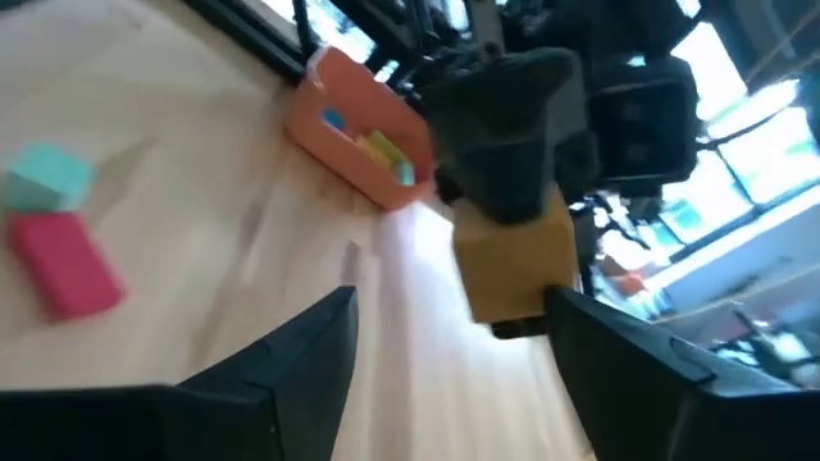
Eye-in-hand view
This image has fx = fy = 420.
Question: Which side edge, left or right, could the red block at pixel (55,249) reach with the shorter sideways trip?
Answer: left

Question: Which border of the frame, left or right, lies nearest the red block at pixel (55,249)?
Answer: left

